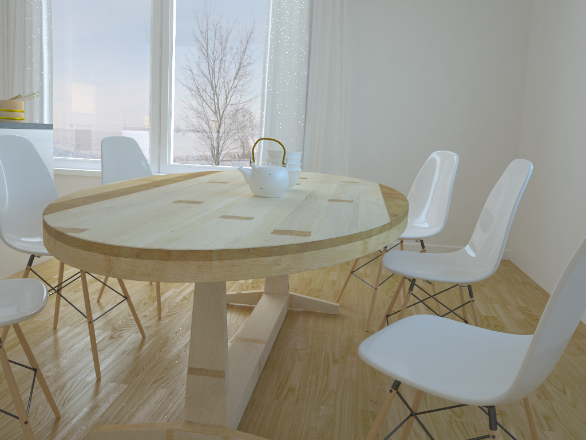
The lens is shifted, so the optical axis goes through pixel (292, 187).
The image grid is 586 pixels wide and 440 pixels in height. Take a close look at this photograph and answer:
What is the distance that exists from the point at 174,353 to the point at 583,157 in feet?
8.04

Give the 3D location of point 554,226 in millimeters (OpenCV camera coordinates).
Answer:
(1682, 244, 3255)

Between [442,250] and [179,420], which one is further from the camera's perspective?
[442,250]

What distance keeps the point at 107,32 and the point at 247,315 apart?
315cm

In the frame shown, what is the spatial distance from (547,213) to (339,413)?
91.5 inches

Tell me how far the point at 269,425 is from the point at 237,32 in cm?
349

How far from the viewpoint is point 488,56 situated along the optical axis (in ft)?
13.3

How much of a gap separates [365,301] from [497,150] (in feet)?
6.39

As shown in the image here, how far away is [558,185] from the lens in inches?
127

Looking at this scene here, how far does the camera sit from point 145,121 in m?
4.60

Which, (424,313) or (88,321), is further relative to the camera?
(424,313)

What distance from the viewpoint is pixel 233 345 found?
205 cm

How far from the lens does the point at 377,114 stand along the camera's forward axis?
422 centimetres

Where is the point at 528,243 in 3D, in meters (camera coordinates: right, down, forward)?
(1.74, 0.41, 3.73)

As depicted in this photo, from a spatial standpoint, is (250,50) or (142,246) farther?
(250,50)

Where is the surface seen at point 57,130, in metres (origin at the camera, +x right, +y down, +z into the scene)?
(-2.20, -0.53, 4.72)

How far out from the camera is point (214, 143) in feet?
14.9

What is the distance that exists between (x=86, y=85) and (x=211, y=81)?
1.19 m

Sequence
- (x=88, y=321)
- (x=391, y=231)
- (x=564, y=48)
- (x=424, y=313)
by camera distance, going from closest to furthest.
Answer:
(x=391, y=231), (x=88, y=321), (x=424, y=313), (x=564, y=48)

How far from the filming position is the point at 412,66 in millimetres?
4139

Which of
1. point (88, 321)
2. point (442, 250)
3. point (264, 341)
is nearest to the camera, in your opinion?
point (88, 321)

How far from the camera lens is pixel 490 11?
402 cm

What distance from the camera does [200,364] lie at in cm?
148
